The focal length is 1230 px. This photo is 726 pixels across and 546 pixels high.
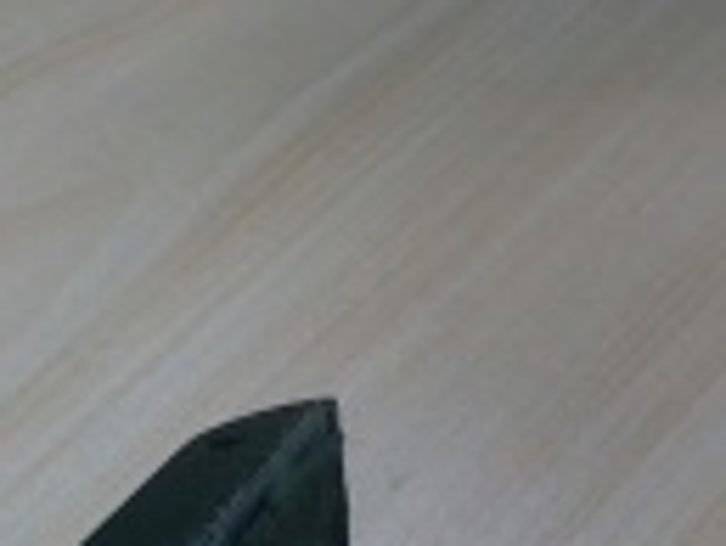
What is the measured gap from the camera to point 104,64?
0.710 feet

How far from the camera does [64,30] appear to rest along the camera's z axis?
8.75 inches

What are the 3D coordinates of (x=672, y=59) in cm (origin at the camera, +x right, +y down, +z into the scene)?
(5.2, -3.6, 20.4)

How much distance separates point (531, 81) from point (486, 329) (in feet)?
0.165

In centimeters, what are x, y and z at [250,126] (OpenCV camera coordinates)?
(-1.6, -2.2, 20.5)

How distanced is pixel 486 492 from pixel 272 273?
0.157 feet

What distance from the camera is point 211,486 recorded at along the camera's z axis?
82 mm

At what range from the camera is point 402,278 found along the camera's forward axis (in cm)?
18.2

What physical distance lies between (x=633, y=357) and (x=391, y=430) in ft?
0.115

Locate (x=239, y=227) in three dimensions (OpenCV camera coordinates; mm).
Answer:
(-17, -6, 192)

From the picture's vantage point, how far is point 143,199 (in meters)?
0.198

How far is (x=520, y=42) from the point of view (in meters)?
0.210

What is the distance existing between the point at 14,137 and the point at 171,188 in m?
0.027

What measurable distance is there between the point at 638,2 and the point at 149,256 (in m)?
0.093

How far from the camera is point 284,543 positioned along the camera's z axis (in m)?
0.083

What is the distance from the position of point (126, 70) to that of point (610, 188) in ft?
0.265

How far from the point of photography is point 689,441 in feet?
0.522

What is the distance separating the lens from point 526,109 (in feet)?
0.657
